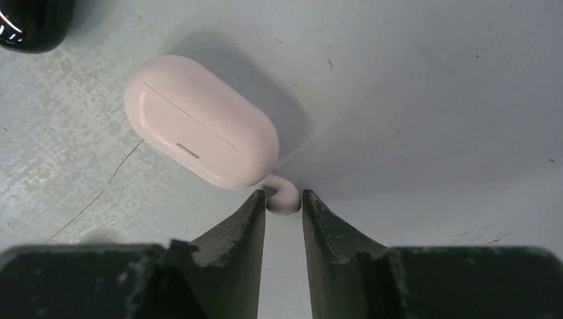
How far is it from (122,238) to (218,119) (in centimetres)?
11.1

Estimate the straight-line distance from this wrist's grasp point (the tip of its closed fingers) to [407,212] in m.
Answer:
0.070

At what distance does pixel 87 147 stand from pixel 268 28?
0.348 feet

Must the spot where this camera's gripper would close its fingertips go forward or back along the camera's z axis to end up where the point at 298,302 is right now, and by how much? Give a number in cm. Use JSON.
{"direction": "forward", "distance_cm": 4.4}

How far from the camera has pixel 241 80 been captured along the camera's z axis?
0.124m

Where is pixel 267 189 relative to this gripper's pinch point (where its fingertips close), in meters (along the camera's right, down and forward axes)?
(-0.008, -0.002, 0.000)

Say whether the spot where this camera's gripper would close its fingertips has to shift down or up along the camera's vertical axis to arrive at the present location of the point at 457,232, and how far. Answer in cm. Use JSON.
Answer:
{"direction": "down", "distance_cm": 2.4}

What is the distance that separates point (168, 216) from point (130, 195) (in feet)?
0.076

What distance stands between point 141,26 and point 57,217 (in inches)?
4.84

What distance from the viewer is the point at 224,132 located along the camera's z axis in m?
0.111

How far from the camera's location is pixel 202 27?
0.115 meters

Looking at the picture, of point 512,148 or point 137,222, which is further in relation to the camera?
point 137,222

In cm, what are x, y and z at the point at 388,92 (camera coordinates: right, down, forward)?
(4.6, -3.0, 12.6)

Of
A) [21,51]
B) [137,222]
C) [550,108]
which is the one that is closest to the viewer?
[21,51]

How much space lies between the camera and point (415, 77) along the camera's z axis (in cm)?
12.3

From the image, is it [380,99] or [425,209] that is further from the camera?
[425,209]

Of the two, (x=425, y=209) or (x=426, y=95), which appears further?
(x=425, y=209)

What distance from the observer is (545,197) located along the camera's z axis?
0.492ft

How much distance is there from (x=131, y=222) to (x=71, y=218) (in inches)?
1.38

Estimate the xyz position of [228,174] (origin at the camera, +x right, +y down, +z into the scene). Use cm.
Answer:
(-2.3, 0.6, 12.0)

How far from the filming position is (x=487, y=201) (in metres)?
0.152

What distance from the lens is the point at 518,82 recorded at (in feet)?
0.403

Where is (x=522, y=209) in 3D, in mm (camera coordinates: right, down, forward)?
(130, 27, 154)

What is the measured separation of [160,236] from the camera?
6.57 inches

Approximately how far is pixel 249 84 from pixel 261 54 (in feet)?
0.044

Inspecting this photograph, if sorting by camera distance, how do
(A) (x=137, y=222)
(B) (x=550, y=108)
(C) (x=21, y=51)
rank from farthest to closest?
(A) (x=137, y=222) > (B) (x=550, y=108) > (C) (x=21, y=51)

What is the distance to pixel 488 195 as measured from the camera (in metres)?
0.150
